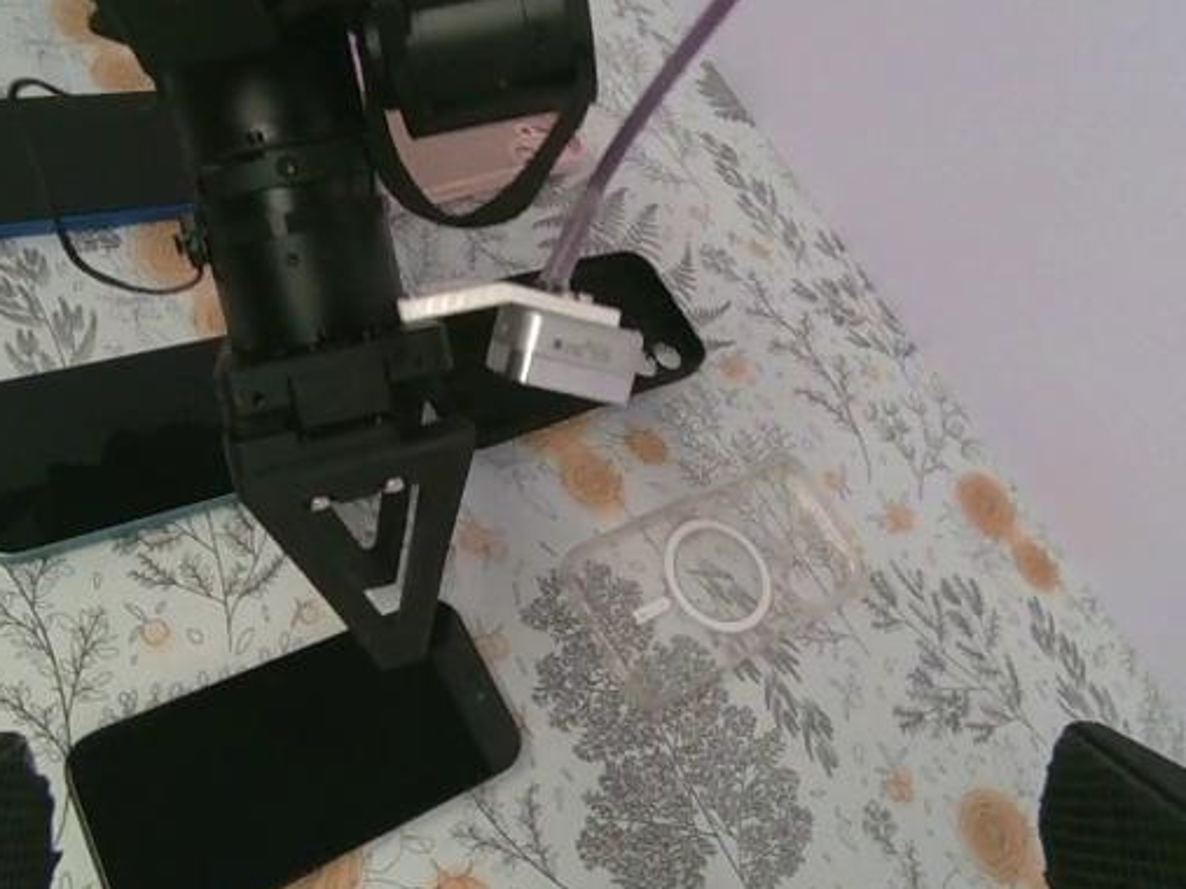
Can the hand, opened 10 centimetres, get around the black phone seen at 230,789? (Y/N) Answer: Y.
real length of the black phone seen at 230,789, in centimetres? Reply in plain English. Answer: I'd say 14.6 centimetres.
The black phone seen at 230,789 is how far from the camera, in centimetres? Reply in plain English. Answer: I'd say 33.2 centimetres.
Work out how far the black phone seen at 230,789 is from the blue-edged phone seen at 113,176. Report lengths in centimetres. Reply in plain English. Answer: Roughly 26.5 centimetres in a straight line.
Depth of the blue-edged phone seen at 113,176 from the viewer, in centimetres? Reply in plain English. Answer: I'd say 43.5 centimetres.
